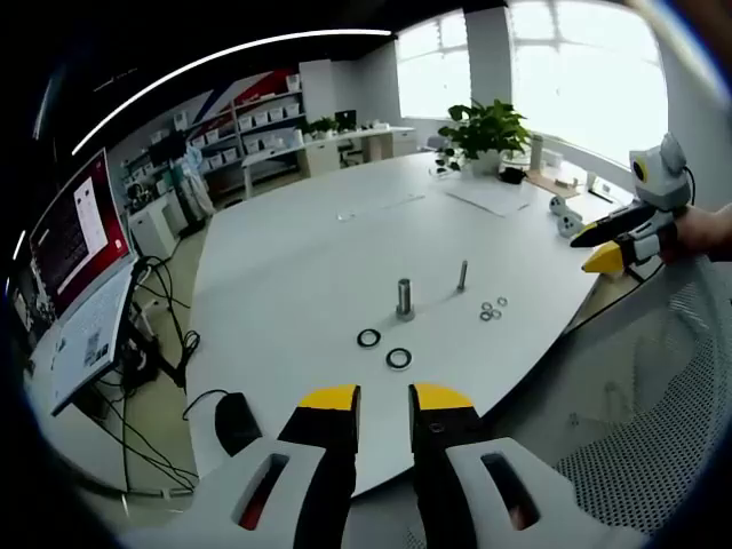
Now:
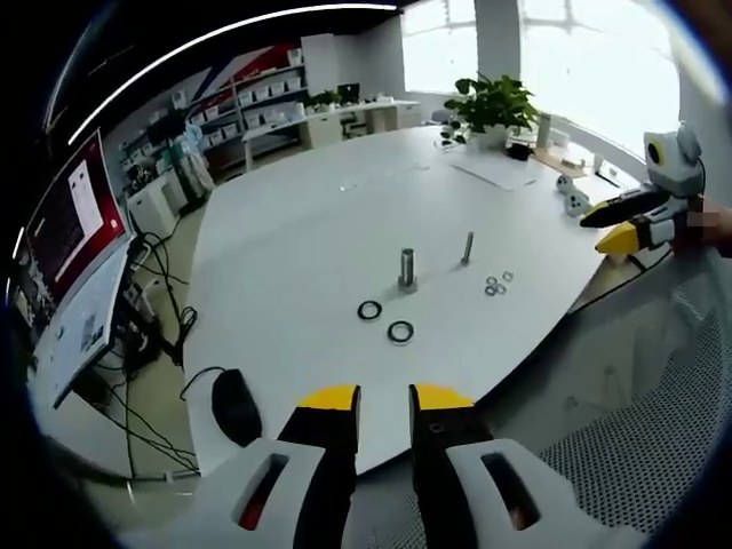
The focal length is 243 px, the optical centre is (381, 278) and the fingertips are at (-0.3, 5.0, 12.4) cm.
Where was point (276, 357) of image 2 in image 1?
[278, 382]
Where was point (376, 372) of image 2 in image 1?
[376, 396]
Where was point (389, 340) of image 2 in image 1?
[388, 366]
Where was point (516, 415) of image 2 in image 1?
[516, 434]
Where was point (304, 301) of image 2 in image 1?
[305, 329]
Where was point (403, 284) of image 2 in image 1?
[400, 312]
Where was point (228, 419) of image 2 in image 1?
[231, 439]
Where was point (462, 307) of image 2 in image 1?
[458, 333]
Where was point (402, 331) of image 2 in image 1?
[400, 358]
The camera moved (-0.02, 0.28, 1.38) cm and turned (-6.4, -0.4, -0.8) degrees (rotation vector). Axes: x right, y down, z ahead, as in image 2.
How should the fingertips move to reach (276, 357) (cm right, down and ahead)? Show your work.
Same point in image 1: (278, 382)
Lens distortion: too large to triangulate
Depth by eye: about 29.8 cm
Right of the camera: about -14.4 cm
Down from the camera: about 10.8 cm
From the fingertips = (right, down, depth) - fingertips = (-14.4, 10.8, 29.8) - (-0.3, 5.0, 12.4) = (-14.1, 5.8, 17.4) cm
Between the fingers? no
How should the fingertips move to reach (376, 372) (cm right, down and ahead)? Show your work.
Same point in image 1: (376, 396)
Lens distortion: small
Corrected for the turn = (376, 396) rotated by (6.4, 0.4, 0.8) degrees = (377, 364)
Shift in y = 364 - 372 = -8 px, too small to triangulate
Depth by eye: about 27.8 cm
Right of the camera: about -0.5 cm
Down from the camera: about 11.4 cm
From the fingertips = (right, down, depth) - fingertips = (-0.5, 11.4, 27.8) - (-0.3, 5.0, 12.4) = (-0.2, 6.4, 15.4) cm
Between the fingers? no
